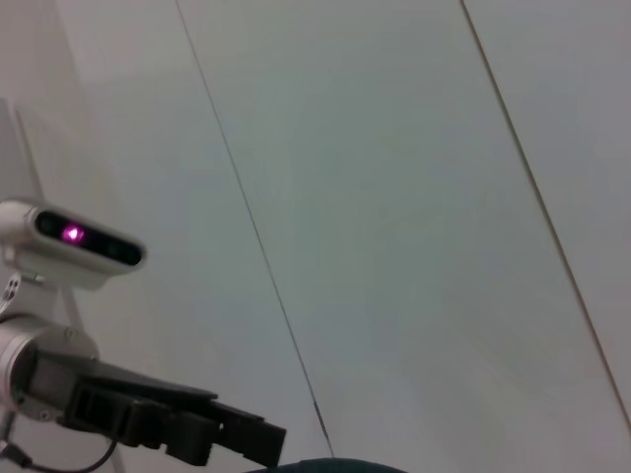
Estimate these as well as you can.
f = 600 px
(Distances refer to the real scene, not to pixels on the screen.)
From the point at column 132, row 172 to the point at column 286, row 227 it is 38.4 centimeters.
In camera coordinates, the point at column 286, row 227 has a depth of 68.7 centimeters.
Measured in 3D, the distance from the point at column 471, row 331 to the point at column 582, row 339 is 9.5 centimeters.
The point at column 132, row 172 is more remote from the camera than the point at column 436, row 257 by 42.9 centimeters.
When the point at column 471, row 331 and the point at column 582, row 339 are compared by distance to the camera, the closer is the point at column 582, row 339.
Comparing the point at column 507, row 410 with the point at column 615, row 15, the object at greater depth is the point at column 507, row 410.
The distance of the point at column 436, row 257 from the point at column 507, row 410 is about 13.9 centimeters.
